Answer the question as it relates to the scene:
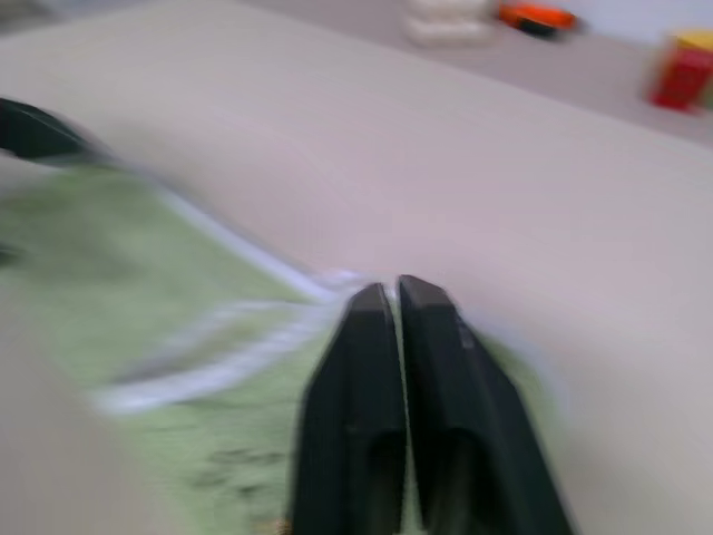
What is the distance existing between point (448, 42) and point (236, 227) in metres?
0.36

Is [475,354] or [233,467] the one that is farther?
[233,467]

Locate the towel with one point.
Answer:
(133,290)

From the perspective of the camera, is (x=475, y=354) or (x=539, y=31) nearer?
(x=475, y=354)

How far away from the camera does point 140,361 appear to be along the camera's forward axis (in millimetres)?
193

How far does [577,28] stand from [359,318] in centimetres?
57.8

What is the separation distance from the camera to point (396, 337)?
72 millimetres

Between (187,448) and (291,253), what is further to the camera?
(291,253)

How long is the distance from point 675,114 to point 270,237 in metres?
0.35

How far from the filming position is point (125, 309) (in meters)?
0.21

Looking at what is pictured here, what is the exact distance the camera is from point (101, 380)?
0.618ft

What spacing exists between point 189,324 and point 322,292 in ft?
0.21

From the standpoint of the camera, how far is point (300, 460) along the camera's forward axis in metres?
0.06

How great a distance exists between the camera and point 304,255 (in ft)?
0.78

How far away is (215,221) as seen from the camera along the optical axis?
0.856 ft

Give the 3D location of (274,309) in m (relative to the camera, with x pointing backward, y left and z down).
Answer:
(-0.208, 0.036, 0.020)

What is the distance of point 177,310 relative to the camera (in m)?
0.21

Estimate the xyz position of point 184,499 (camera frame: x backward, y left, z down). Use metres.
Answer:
(-0.154, 0.059, 0.082)
